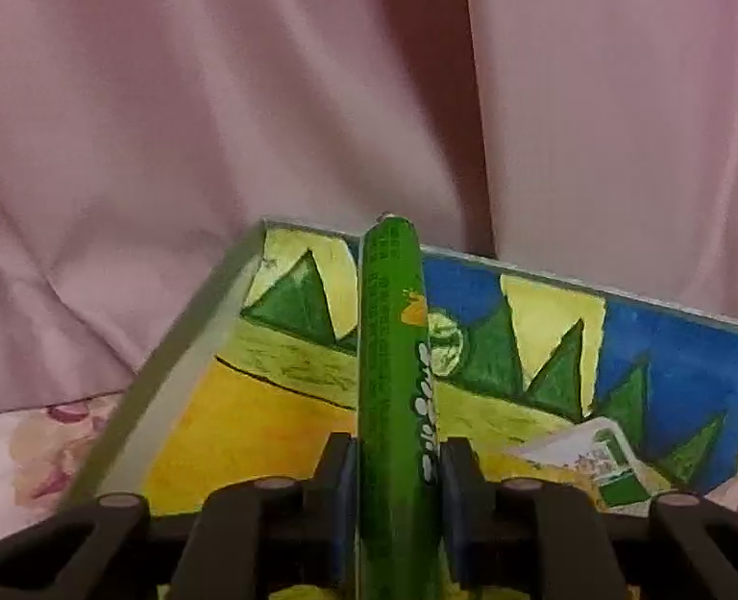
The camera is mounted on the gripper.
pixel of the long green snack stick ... [395, 384]
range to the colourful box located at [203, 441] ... 26.8 cm
